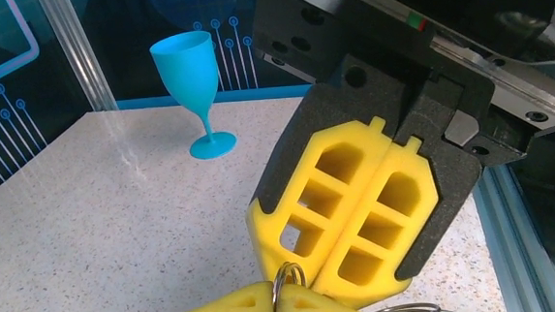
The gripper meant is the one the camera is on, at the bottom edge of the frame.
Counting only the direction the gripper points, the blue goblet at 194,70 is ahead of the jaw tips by 41.8 centimeters.
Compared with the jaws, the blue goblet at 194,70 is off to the left.
